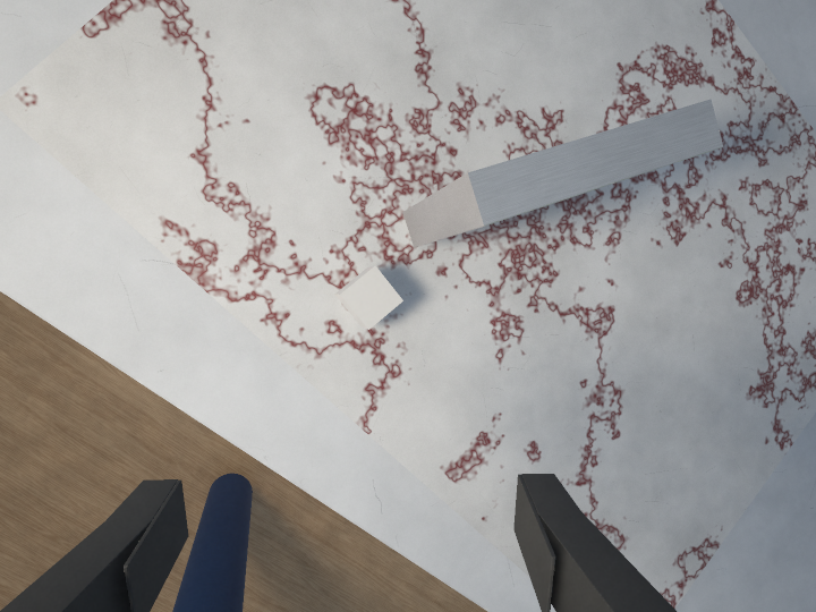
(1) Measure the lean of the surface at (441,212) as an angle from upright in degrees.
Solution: 0
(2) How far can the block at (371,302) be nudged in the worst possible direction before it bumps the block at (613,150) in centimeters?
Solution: 3.4
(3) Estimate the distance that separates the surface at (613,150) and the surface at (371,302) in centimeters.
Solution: 15.8
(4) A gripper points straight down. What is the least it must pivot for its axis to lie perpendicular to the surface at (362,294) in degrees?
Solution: 0
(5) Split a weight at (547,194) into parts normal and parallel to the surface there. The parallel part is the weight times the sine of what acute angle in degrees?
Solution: 0
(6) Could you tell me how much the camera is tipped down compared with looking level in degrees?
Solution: 75
